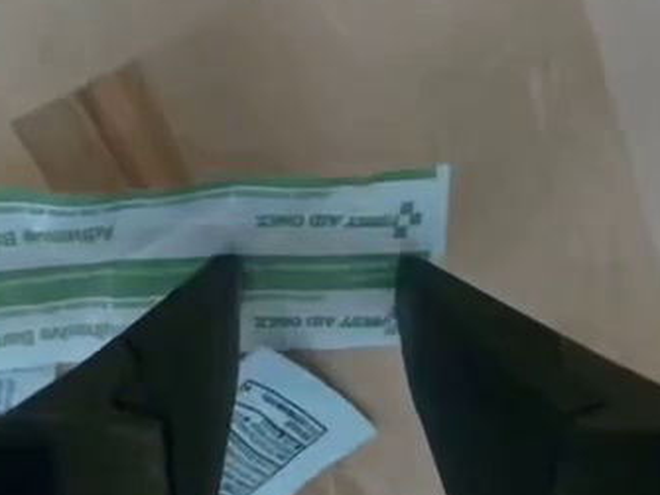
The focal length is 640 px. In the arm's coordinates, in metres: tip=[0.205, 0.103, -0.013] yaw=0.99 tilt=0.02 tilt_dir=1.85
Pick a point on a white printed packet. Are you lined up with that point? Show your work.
White printed packet: at (42, 267)
Spot straight below the gripper: (323, 281)
Error right in the image: about -0.047 m
Error up in the image: about 0.005 m
Image right, in the arm's axes = (cos(yaw), sin(yaw)) = (cos(0.99), sin(0.99)) = (0.549, 0.836)
Image up, in the arm's axes = (-sin(yaw), cos(yaw)) = (-0.836, 0.549)
Move = error right * image right + error up * image up = -0.047 * (0.549, 0.836) + 0.005 * (-0.836, 0.549) = (-0.030, -0.037) m
Target = tip + move = (0.205, 0.103) + (-0.030, -0.037) = (0.175, 0.066) m
Distance to move = sqrt((-0.030)^2 + (-0.037)^2) = 0.048 m
Lined up (within 0.02 m)? 0.048 >= 0.02, so no
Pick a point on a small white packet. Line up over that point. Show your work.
Small white packet: at (300, 426)
Spot straight below the gripper: (323, 281)
Error right in the image: about -0.004 m
Error up in the image: about -0.027 m
Image right, in the arm's axes = (cos(yaw), sin(yaw)) = (cos(0.99), sin(0.99)) = (0.549, 0.836)
Image up, in the arm's axes = (-sin(yaw), cos(yaw)) = (-0.836, 0.549)
Move = error right * image right + error up * image up = -0.004 * (0.549, 0.836) + (-0.027) * (-0.836, 0.549) = (0.020, -0.018) m
Target = tip + move = (0.205, 0.103) + (0.020, -0.018) = (0.225, 0.085) m
Distance to move = sqrt(0.020^2 + (-0.018)^2) = 0.027 m
Lined up to begin with (within 0.02 m)? 0.027 >= 0.02, so no
